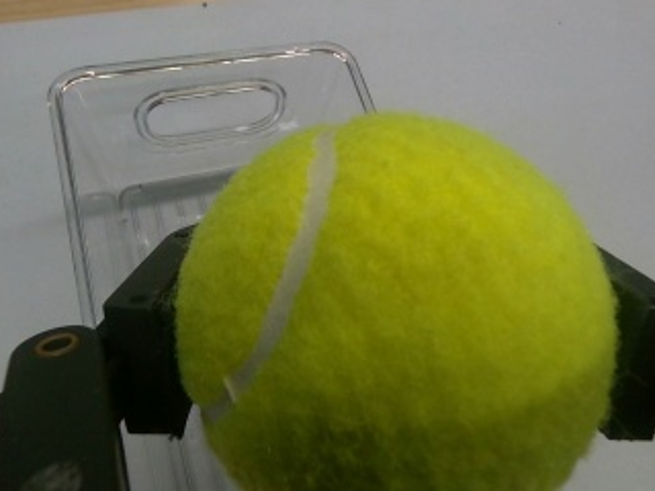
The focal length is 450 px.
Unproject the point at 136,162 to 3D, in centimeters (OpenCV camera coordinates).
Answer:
(-8.3, -3.6, 19.1)

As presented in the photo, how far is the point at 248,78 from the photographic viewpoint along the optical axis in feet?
0.52

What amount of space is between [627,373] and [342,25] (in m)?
0.25

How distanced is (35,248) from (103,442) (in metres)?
0.18

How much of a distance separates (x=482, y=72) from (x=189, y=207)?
196mm

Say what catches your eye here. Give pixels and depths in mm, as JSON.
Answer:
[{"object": "yellow-green tennis ball", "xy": [402, 307], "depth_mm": 48}]

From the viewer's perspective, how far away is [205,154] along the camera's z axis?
0.20 m

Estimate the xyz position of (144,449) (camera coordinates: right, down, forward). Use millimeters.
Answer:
(-74, 82, 178)

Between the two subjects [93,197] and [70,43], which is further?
[70,43]

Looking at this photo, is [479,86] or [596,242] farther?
[479,86]

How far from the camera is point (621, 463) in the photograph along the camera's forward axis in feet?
0.68

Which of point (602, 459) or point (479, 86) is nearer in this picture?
point (602, 459)

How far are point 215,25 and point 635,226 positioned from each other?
0.27 metres

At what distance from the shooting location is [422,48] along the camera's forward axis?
0.27 metres

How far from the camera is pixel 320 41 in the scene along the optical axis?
261 mm

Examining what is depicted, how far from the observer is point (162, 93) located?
6.01 inches

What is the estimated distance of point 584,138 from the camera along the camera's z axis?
27.2 centimetres

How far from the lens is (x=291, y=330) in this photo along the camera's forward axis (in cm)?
5.1
